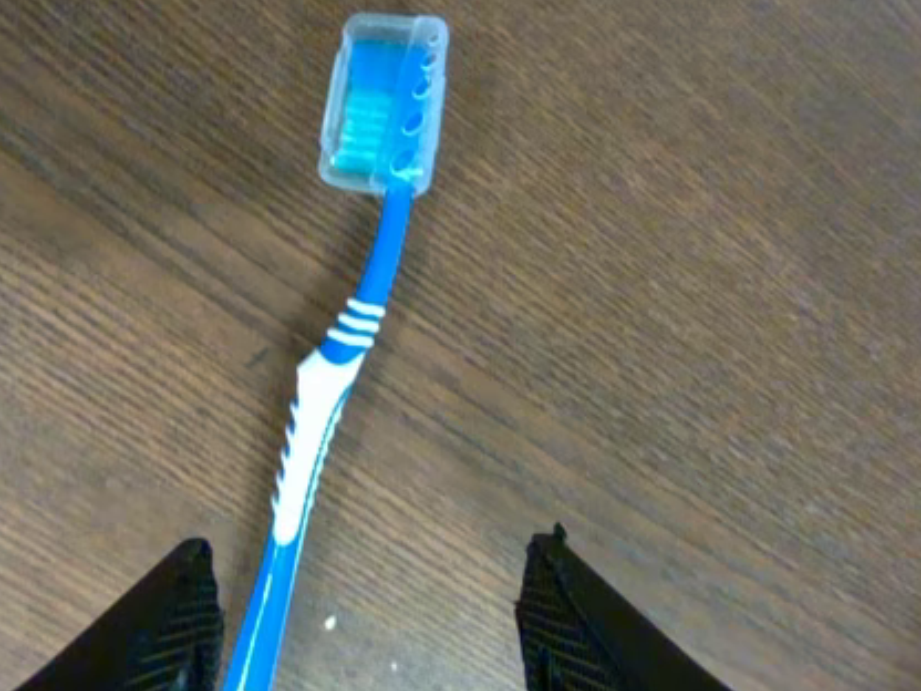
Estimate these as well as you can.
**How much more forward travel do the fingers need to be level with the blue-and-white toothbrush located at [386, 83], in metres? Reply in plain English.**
To be level with the blue-and-white toothbrush located at [386, 83], the gripper must still advance 0.082 metres.

